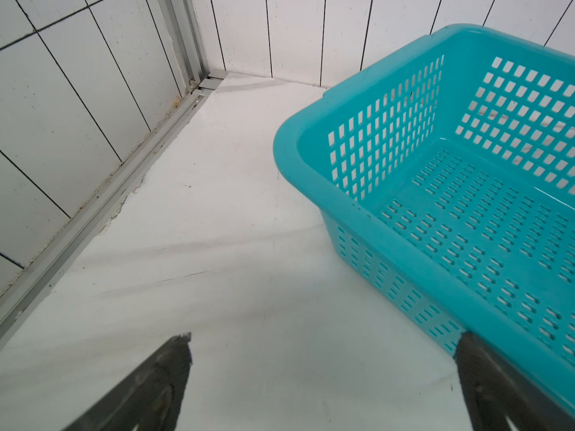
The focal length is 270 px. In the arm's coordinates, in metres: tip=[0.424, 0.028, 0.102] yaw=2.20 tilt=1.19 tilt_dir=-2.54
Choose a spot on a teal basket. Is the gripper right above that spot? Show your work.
Teal basket: at (487, 163)
Where the gripper would land: (305, 387)
Error right in the picture: about 0.188 m
Error up in the picture: about 0.186 m
Picture right, in the arm's axes = (cos(yaw), sin(yaw)) = (cos(2.20), sin(2.20)) = (-0.589, 0.808)
Picture up, in the arm's axes = (-sin(yaw), cos(yaw)) = (-0.808, -0.589)
Move = error right * picture right + error up * picture up = 0.188 * (-0.589, 0.808) + 0.186 * (-0.808, -0.589) = (-0.261, 0.042) m
Goal = tip + move = (0.424, 0.028) + (-0.261, 0.042) = (0.163, 0.070) m
Length of the move = sqrt((-0.261)^2 + 0.042^2) = 0.264 m
Lined up (within 0.02 m)? 0.264 >= 0.02, so no
